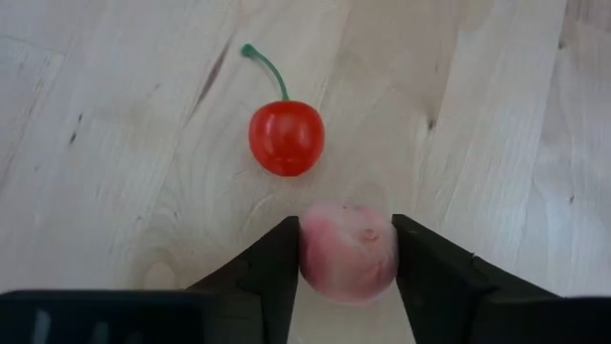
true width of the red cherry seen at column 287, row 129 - 1.0 inches
